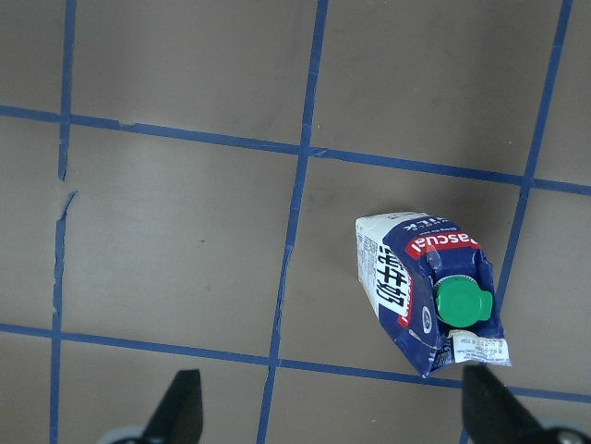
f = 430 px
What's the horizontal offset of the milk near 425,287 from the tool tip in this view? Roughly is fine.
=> right 71 mm
